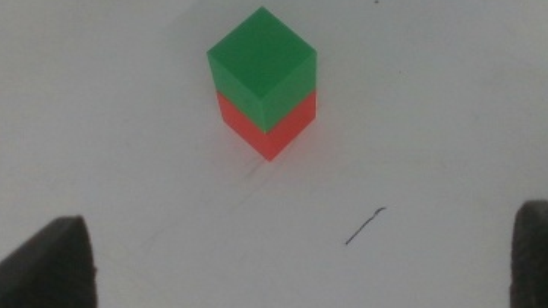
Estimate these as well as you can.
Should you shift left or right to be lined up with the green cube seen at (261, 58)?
left

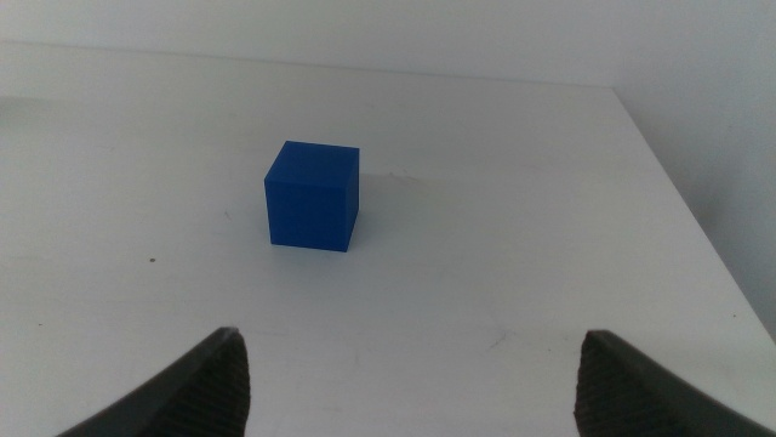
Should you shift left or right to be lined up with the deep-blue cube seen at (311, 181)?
left

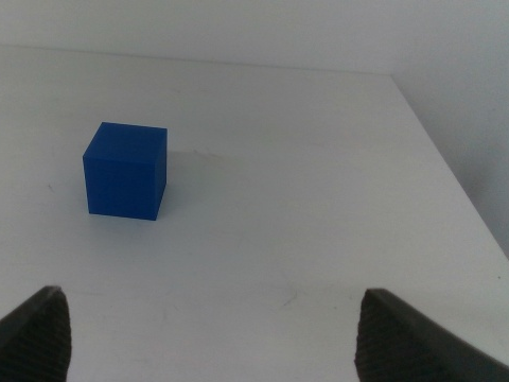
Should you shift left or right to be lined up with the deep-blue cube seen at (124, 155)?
left

